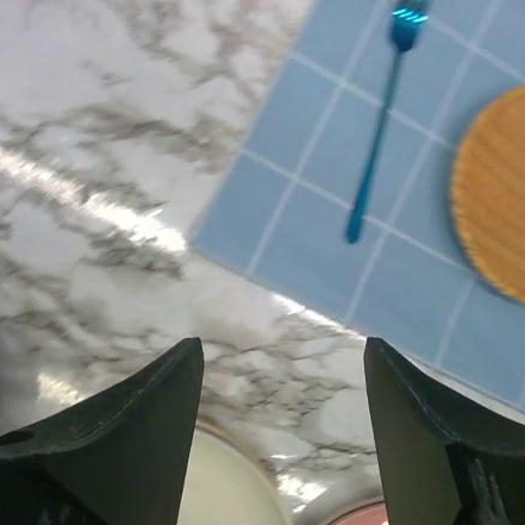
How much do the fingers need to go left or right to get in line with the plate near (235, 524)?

Left 0.043 meters.

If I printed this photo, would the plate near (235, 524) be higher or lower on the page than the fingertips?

Lower.

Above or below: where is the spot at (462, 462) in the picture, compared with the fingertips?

Below.

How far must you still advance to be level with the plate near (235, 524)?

Approx. 0.009 meters.

